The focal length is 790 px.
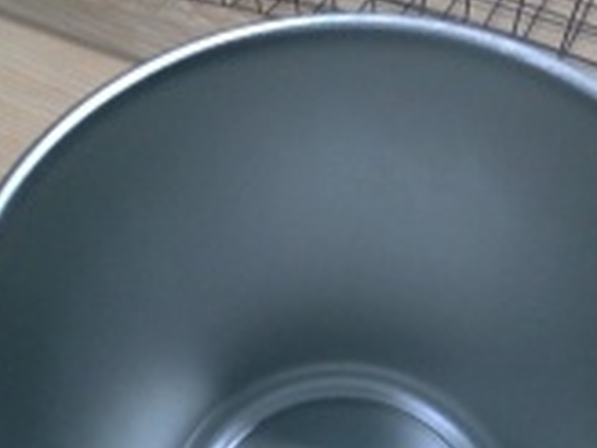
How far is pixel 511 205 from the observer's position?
0.330 ft

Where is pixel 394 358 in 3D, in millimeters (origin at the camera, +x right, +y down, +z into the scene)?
(15, 21, 121)

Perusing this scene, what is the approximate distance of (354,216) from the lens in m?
0.109

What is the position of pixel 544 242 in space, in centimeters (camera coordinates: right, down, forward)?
(3.1, 0.2, 10.0)

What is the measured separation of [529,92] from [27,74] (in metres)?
0.203

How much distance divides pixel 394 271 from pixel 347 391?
0.077 ft

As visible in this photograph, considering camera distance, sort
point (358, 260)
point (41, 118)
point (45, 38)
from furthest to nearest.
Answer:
point (45, 38)
point (41, 118)
point (358, 260)

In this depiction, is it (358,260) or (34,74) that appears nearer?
(358,260)

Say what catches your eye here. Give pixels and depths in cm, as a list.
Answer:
- steel cup (358, 355): 12.2 cm

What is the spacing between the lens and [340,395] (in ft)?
0.406

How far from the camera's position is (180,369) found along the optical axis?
11.0 centimetres

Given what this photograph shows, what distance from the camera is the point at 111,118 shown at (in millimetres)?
92

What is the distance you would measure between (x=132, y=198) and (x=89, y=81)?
170 mm

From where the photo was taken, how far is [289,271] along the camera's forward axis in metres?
0.113

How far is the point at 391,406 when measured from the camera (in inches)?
4.82

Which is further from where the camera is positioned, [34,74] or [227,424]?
[34,74]

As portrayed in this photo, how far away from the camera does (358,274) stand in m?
0.114
